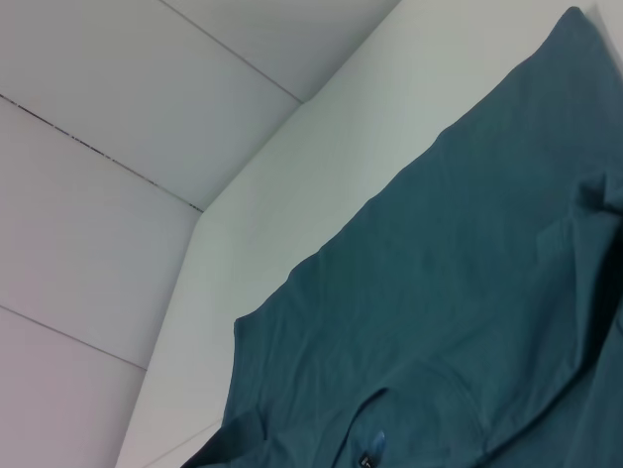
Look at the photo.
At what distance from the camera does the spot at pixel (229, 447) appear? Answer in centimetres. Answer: 62.9cm or so.
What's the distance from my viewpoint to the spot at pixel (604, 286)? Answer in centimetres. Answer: 33.5cm, roughly.
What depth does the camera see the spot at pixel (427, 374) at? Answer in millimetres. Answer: It's 432mm away.
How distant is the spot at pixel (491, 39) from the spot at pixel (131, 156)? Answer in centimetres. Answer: ~79.9cm
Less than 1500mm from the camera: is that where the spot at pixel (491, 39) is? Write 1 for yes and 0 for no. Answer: 1
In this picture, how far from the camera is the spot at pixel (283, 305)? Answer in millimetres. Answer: It's about 710mm away.
